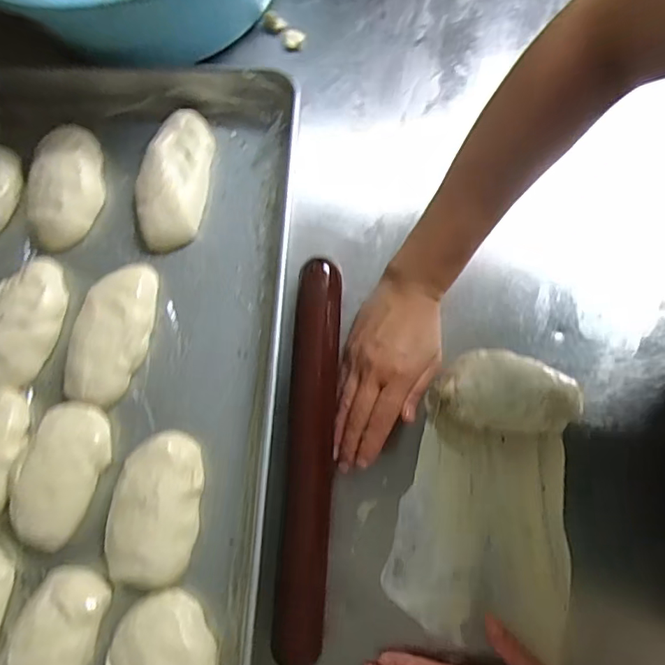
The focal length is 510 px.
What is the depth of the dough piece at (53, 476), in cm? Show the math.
Edge pixels: (92, 405), (25, 544)
Physical size ≈ 13.3 cm
Size in pixels = √((92 - 25)² + (544 - 405)²) = 154 px
Distance = focal length × physical size / size in pixels = 510 × 13.3 / 154 = 44.0 cm
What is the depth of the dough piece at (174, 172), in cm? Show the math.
Edge pixels: (188, 109), (159, 253)
Physical size ≈ 14.3 cm
Size in pixels = √((188 - 159)² + (253 - 109)²) = 147 px
Distance = focal length × physical size / size in pixels = 510 × 14.3 / 147 = 49.6 cm
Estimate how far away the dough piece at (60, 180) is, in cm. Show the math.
Edge pixels: (64, 125), (64, 250)
Physical size ≈ 12.1 cm
Size in pixels = 250 - 125 = 125 px
Distance = focal length × physical size / size in pixels = 510 × 12.1 / 125 = 49.4 cm
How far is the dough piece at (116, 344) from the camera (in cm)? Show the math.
Edge pixels: (133, 263), (97, 406)
Physical size ≈ 13.5 cm
Size in pixels = √((133 - 97)² + (406 - 263)²) = 147 px
Distance = focal length × physical size / size in pixels = 510 × 13.5 / 147 = 46.8 cm
